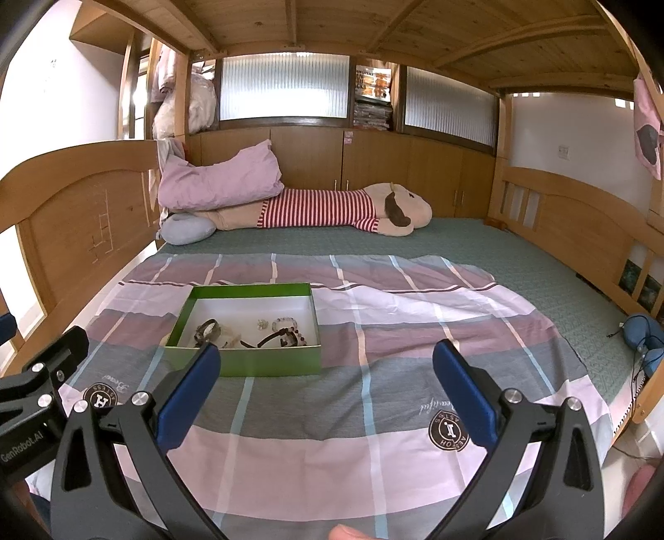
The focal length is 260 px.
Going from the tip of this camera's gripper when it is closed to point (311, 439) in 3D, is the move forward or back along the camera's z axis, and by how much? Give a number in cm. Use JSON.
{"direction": "forward", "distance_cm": 18.2}

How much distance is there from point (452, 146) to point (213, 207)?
53.13 inches

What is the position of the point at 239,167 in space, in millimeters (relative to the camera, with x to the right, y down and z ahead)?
(-374, -432, 971)

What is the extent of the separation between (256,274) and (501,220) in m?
1.509

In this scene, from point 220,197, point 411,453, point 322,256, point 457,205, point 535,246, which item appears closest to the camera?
point 411,453

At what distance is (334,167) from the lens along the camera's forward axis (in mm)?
1275

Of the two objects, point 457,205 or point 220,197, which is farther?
point 457,205

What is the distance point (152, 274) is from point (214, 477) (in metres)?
0.683

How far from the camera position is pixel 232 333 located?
49.8cm

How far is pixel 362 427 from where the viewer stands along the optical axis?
33.2 centimetres

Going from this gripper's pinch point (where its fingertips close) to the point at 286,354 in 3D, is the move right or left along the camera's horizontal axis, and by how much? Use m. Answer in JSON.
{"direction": "left", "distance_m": 0.069}

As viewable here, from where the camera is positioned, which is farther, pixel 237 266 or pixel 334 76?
pixel 334 76

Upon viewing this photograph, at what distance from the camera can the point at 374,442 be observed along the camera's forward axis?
307 mm

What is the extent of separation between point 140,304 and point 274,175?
0.701 m

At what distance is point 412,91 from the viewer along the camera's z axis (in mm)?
1147

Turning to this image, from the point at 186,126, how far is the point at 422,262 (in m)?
1.280

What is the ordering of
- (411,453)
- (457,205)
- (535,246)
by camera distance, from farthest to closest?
(457,205), (535,246), (411,453)

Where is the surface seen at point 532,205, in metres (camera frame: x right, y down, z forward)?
(1.187, -0.378, 1.104)

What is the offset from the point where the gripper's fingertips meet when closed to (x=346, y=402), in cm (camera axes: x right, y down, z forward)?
(2.8, 17.7, 24.5)

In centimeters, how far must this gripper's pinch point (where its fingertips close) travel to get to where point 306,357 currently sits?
29.5

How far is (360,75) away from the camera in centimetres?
126.1

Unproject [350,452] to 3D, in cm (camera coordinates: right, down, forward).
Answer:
(3.2, 25.5, 29.4)

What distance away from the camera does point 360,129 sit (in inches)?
47.33

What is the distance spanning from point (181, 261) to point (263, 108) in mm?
929

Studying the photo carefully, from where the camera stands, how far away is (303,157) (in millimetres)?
1231

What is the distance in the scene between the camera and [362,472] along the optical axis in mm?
264

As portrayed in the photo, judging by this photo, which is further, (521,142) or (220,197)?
(521,142)
